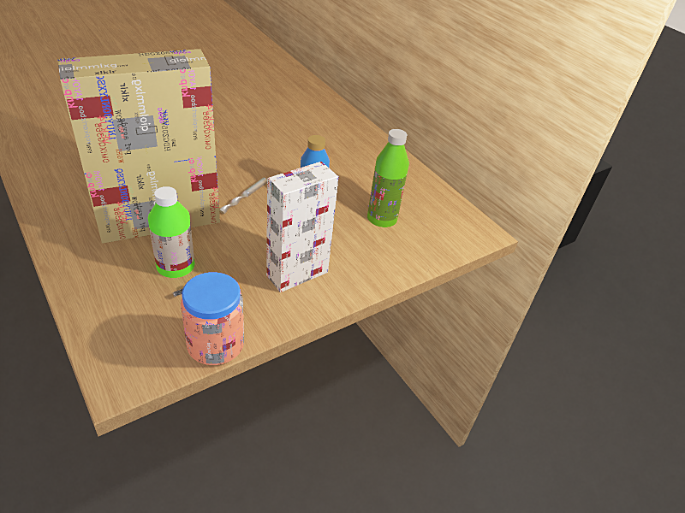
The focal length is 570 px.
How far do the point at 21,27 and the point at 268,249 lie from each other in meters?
1.121

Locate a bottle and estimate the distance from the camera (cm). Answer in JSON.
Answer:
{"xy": [170, 234], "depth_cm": 82.5}

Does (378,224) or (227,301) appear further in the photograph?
(378,224)

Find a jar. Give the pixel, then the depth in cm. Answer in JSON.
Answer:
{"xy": [212, 318], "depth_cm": 70.7}

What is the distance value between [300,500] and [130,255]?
0.894 meters

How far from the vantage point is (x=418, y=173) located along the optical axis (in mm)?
1163

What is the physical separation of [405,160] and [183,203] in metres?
0.373

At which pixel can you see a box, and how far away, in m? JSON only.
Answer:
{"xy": [143, 135], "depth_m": 0.827}

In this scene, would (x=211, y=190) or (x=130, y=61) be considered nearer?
(x=130, y=61)

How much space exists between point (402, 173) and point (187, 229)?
0.362 m

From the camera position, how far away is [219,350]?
2.451 feet

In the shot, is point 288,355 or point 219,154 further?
point 288,355

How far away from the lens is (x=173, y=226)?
81.9cm

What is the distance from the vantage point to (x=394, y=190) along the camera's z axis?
97.0 centimetres

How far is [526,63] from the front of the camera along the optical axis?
1033mm

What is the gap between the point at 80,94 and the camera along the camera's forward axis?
0.754 meters

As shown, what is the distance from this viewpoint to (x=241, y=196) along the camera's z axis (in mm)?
1032

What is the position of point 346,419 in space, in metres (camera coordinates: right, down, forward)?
(0.011, 0.482, 1.677)

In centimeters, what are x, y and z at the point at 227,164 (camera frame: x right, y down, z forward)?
(-22.8, -18.2, 112.2)

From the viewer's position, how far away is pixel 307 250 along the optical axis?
0.859m
